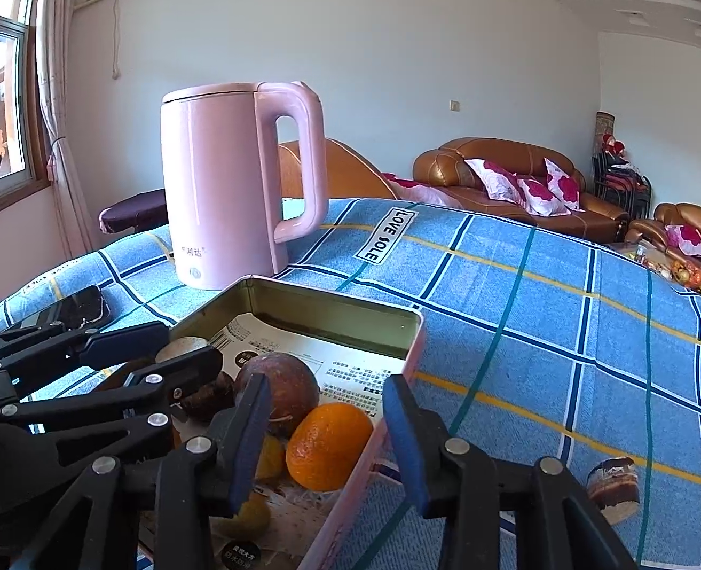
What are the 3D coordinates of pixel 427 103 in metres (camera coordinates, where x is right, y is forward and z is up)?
(0.627, 2.241, 1.414)

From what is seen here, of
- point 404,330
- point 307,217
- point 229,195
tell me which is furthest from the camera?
point 307,217

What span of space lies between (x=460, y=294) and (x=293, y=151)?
106.5 centimetres

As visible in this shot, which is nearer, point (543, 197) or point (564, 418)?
point (564, 418)

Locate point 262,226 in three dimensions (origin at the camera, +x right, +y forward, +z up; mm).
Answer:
(-90, 330, 61)

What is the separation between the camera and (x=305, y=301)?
0.823 ft

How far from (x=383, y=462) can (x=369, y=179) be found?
3.378 ft

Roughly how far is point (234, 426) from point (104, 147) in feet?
7.735

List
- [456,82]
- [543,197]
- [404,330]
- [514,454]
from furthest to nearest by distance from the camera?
1. [456,82]
2. [543,197]
3. [404,330]
4. [514,454]

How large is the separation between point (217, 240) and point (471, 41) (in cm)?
295.1

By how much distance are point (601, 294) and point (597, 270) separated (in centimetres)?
3.3

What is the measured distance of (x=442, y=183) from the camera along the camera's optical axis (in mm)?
2160

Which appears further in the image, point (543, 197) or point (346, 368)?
point (543, 197)

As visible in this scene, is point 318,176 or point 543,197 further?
point 543,197

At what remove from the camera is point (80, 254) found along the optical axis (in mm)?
1472

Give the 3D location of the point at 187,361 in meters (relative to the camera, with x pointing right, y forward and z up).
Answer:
(-0.072, 0.129, -0.034)

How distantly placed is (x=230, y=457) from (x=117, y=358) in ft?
0.390

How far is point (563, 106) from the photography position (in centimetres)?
262.8

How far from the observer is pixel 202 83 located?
5.462 ft

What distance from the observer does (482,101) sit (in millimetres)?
2364

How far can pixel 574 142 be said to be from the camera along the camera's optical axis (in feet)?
9.350

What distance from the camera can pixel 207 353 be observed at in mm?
140

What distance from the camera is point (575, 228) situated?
6.556 ft
